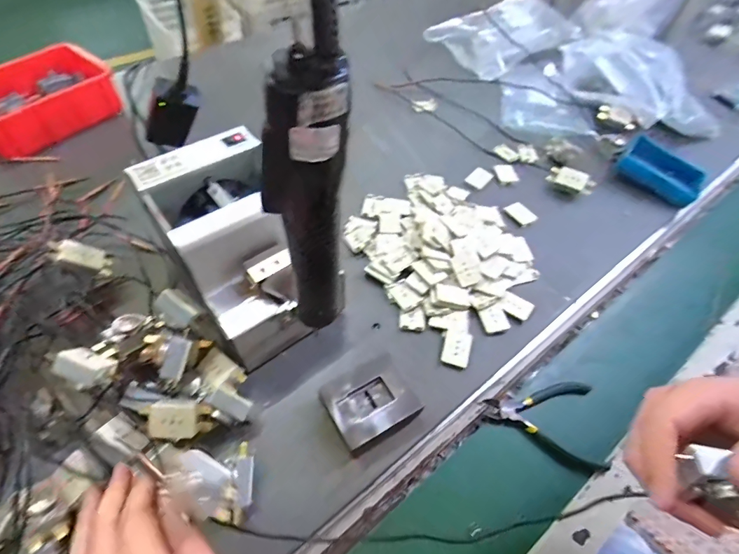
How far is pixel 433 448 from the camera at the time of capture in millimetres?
403

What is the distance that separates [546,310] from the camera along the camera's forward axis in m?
0.46

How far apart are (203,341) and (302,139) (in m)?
0.29

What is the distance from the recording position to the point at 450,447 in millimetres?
414

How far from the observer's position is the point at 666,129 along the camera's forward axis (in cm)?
67.0

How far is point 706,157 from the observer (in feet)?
2.41

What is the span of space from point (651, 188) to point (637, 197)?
31 mm

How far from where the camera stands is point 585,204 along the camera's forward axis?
1.932ft

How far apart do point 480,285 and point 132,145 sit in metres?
0.54

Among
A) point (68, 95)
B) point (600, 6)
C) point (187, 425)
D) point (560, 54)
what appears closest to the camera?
point (187, 425)

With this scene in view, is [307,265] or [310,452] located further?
[310,452]

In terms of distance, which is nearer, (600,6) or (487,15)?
(487,15)

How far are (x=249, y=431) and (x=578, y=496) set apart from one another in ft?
1.08

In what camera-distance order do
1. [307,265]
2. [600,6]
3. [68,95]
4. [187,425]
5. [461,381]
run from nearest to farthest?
[307,265] < [187,425] < [461,381] < [68,95] < [600,6]

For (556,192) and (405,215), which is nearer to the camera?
(405,215)

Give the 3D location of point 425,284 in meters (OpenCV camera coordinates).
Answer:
(0.064, 0.009, 0.455)

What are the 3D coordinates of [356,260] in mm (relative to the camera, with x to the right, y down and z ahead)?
(-16, -20, 482)

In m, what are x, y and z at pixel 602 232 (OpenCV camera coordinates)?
(0.361, -0.069, 0.622)

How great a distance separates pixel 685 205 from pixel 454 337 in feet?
1.40

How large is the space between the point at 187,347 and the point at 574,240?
0.59 meters

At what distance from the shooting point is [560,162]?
0.61 m

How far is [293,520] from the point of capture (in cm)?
32.5

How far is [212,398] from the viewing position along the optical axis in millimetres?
340
